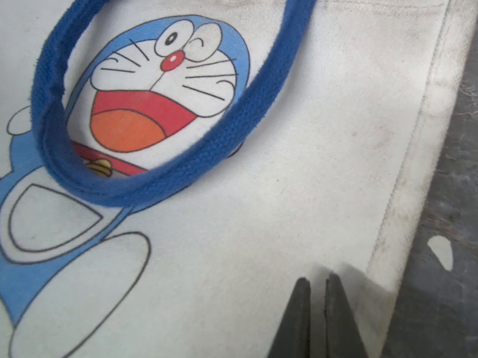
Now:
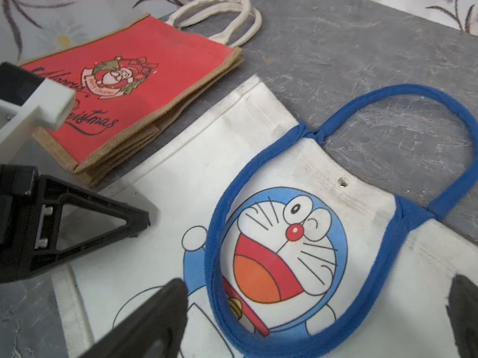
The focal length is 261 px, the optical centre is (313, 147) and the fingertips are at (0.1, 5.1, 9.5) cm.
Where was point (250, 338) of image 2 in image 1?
[111, 181]
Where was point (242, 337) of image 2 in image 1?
[98, 183]
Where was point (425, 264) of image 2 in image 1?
[345, 16]
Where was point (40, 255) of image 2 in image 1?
out of view
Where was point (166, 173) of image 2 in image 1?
out of view
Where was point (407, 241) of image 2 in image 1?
[319, 2]
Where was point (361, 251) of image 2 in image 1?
[265, 44]
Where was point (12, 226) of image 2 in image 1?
out of view
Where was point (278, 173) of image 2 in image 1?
[137, 8]
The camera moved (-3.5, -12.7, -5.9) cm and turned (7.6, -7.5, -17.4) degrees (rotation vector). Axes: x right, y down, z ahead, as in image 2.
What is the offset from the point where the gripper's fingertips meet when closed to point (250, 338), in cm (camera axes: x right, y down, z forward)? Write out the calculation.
Same point in image 1: (111, 181)
Lens distortion: small
Without the rotation = (111, 181) rotated by (-7.6, 7.5, 17.4) degrees = (153, 159)
Shift in y = 159 - 338 = -179 px
Pixels from centre = 159 - 147 = 12 px
Depth = (focal length × move down - pixels from centre × move ahead) / shift = (261 × (-12.7) - 12 × (-5.9)) / (-179) = (-3314.7 - (-70.8)) / (-179) = -3243.9 / (-179) = 18.1 cm
Right of the camera ≈ -4.4 cm
Down from the camera ≈ 12.5 cm
From the fingertips = (right, down, depth) - fingertips = (-4.4, 12.5, 18.1) - (0.1, 5.1, 9.5) = (-4.5, 7.4, 8.6) cm
If I closed now, would that point be between the fingertips? no
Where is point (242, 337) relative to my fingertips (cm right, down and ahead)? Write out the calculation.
Same point in image 1: (98, 183)
Lens distortion: small
Without the rotation = (98, 183) rotated by (-7.6, 7.5, 17.4) degrees = (142, 157)
Shift in y = 157 - 337 = -180 px
Pixels from centre = 157 - 147 = 10 px
Depth = (focal length × move down - pixels from centre × move ahead) / shift = (261 × (-12.7) - 10 × (-5.9)) / (-180) = (-3314.7 - (-59)) / (-180) = -3255.7 / (-180) = 18.1 cm
Right of the camera ≈ -5.0 cm
Down from the camera ≈ 12.3 cm
From the fingertips = (right, down, depth) - fingertips = (-5.0, 12.3, 18.1) - (0.1, 5.1, 9.5) = (-5.1, 7.2, 8.6) cm
If I closed now, would that point be between the fingertips? no
